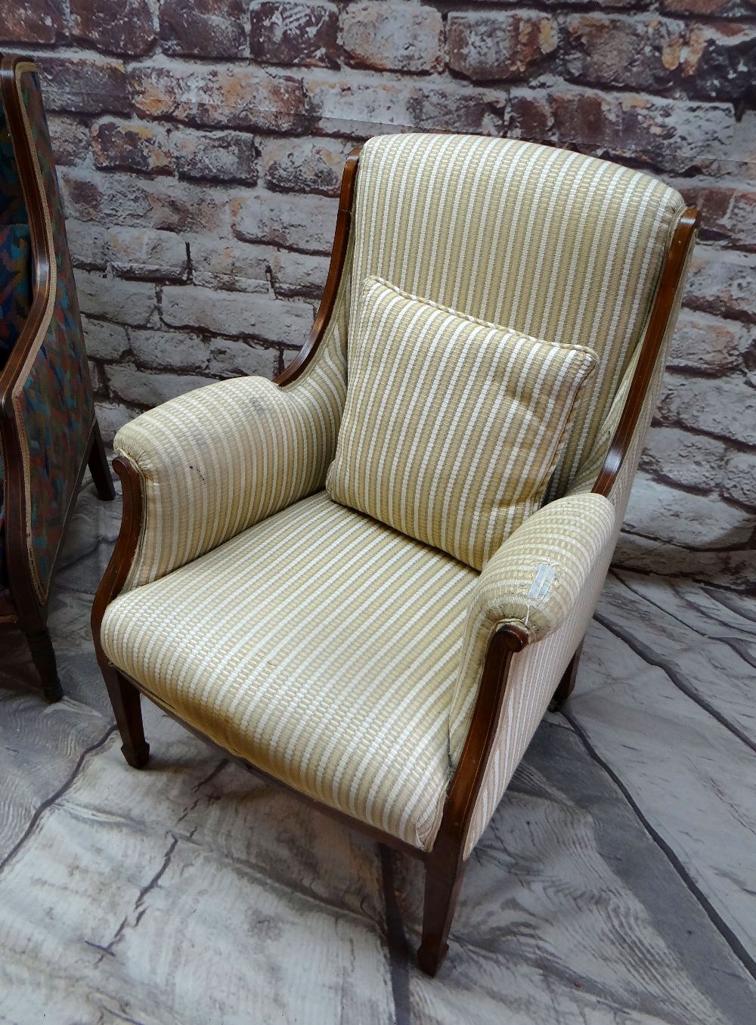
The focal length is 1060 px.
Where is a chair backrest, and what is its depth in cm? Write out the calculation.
Position in the image: (518, 247)
Edge pixels: (361, 164), (647, 311)
Apparent size = sqrt((647 - 361)**2 + (311 - 164)**2) = 322 px
True size ~ 50.1 cm
Depth = focal length * true size / apparent size = 1060 * 50.1 / 322 = 164.9 cm
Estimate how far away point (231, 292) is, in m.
2.34
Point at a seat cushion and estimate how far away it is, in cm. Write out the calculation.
Position in the image: (311, 658)
Edge pixels: (154, 581), (446, 729)
Apparent size = sqrt((446 - 154)**2 + (729 - 581)**2) = 327 px
True size ~ 47.5 cm
Depth = focal length * true size / apparent size = 1060 * 47.5 / 327 = 154.0 cm
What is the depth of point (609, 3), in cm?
178.6
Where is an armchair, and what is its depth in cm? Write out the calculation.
Position in the image: (357, 589)
Edge pixels: (271, 780), (566, 153)
Apparent size = sqrt((566 - 271)**2 + (780 - 153)**2) = 693 px
True size ~ 104.8 cm
Depth = focal length * true size / apparent size = 1060 * 104.8 / 693 = 160.3 cm
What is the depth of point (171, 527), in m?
1.62
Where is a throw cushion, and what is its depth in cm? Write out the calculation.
Position in the image: (449, 421)
Edge pixels: (416, 296), (482, 567)
Apparent size = sqrt((482 - 416)**2 + (567 - 296)**2) = 279 px
True size ~ 43.7 cm
Depth = focal length * true size / apparent size = 1060 * 43.7 / 279 = 166.0 cm
